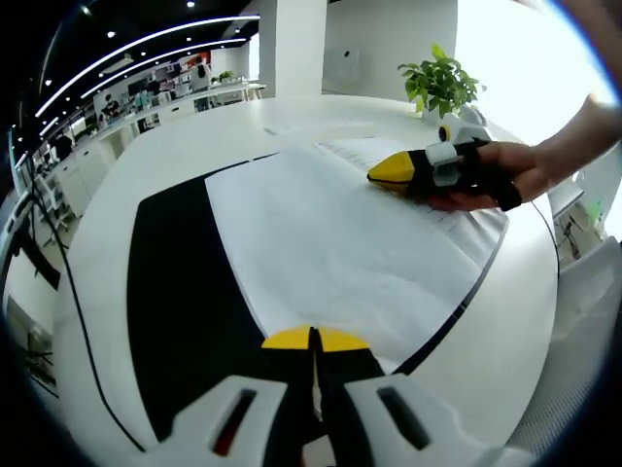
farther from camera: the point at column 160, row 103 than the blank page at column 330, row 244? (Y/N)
Y
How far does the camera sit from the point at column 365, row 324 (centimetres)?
approx. 12.4 centimetres
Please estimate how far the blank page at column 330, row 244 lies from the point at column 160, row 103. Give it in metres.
approx. 3.291 metres
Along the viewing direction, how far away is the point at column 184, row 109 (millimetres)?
approx. 1490 millimetres
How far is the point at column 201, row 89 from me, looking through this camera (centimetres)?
approx. 292.4 centimetres
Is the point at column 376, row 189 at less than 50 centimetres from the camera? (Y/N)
Y
